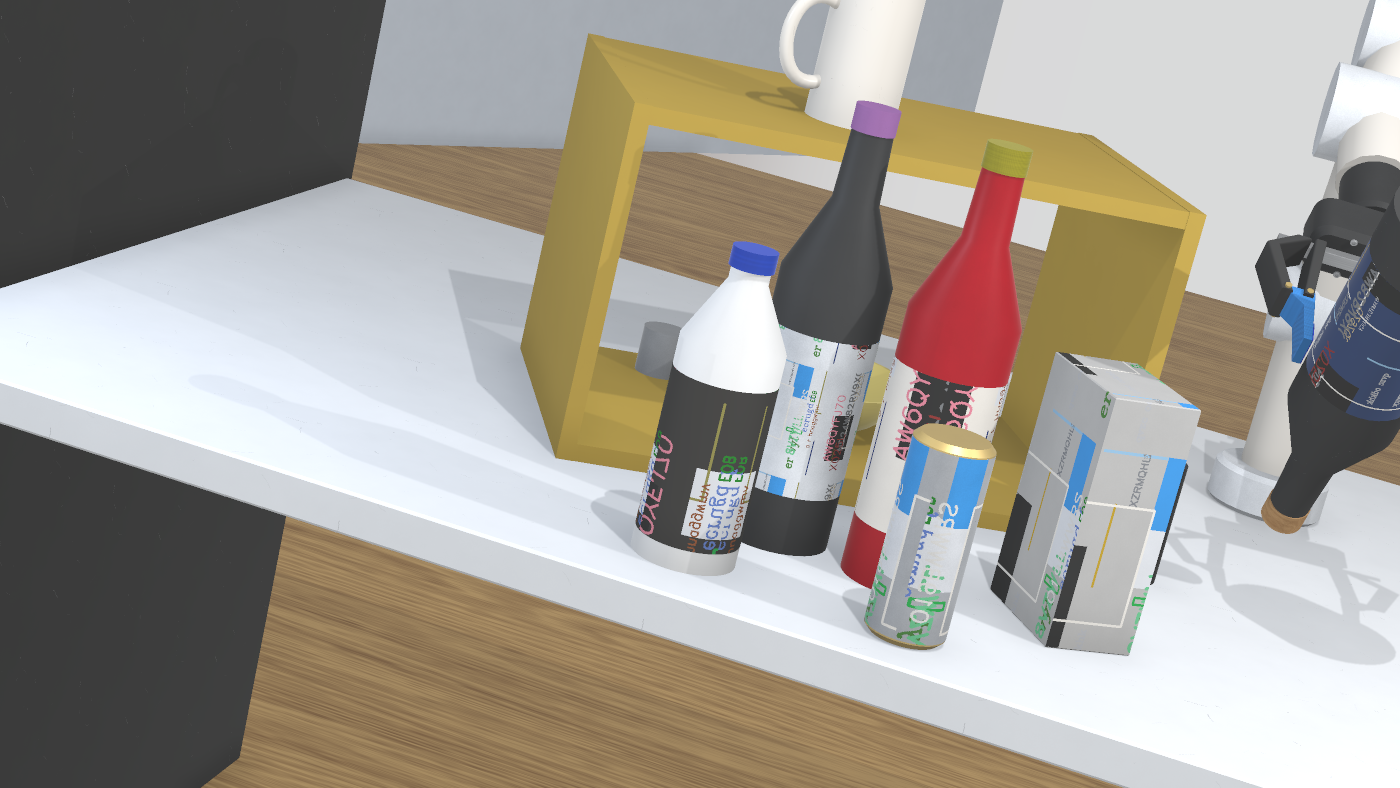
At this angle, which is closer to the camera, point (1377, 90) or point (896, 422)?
point (896, 422)

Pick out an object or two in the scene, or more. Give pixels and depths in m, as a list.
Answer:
- bottle [947, 350]: 1.620 m

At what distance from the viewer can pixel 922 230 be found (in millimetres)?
6165

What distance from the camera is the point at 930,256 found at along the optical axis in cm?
589.1

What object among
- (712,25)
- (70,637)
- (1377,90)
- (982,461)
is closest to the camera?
(982,461)

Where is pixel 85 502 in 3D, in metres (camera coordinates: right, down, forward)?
(-0.510, 0.090, 2.110)

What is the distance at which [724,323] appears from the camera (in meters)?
1.583

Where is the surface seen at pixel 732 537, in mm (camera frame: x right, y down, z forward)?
(21, 92, 1624)

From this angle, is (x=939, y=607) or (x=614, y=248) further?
(x=614, y=248)

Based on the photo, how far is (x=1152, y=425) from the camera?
5.267 ft

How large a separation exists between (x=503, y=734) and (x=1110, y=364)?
4.371 ft

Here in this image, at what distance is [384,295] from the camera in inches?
82.16

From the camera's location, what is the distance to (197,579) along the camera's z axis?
2393 millimetres

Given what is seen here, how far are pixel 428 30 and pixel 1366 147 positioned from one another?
160.67 inches

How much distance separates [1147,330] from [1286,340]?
237 mm

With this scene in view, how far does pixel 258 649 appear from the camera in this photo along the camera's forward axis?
102.57 inches

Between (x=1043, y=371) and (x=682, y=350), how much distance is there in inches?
20.58

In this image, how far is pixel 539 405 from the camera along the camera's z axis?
6.193 feet
